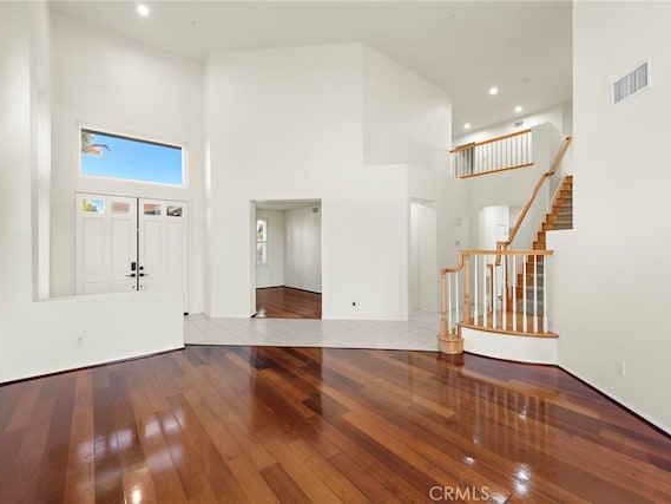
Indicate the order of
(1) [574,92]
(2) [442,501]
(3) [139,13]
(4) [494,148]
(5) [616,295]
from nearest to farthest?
(2) [442,501] → (5) [616,295] → (1) [574,92] → (3) [139,13] → (4) [494,148]

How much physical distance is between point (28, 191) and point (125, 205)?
93.4 inches

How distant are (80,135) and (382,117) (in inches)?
203

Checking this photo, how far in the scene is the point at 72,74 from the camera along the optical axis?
197 inches

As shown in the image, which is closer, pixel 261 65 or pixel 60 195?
pixel 60 195

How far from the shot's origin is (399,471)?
186 centimetres

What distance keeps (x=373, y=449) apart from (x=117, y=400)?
7.33ft

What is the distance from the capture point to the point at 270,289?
9239 mm

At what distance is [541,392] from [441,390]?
89cm

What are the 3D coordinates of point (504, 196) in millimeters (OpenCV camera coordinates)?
(3662, -1201, 6974)

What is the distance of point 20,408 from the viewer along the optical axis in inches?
102

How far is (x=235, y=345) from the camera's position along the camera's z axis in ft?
13.9

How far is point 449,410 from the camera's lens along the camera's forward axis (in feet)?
8.39

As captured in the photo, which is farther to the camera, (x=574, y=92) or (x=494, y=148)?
(x=494, y=148)

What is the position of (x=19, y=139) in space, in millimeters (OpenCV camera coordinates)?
(-3125, -1105, 3125)

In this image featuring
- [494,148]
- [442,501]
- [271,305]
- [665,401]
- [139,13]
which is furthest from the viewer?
[494,148]

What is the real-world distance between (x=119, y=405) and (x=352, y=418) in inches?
76.6

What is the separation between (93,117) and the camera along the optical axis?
204 inches

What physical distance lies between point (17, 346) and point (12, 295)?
1.67 ft

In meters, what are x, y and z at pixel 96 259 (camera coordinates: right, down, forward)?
(-3.91, 0.12, 5.17)

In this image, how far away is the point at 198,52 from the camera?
5.88m

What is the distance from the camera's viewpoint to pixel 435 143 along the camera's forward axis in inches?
286

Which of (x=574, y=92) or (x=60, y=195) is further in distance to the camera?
(x=60, y=195)
